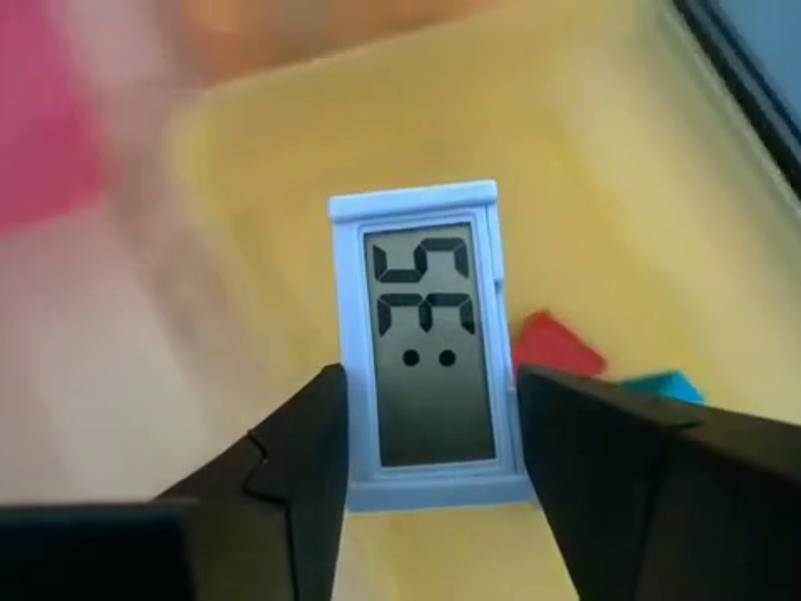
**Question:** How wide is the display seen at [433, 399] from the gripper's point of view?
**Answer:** 2.1 cm

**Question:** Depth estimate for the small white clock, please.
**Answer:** 10.4 cm

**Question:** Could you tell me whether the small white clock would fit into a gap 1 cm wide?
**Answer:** no

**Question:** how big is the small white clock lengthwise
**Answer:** 6.1 cm

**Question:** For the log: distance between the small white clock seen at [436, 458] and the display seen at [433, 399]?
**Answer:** 1.1 cm

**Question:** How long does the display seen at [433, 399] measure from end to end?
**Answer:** 4.6 cm

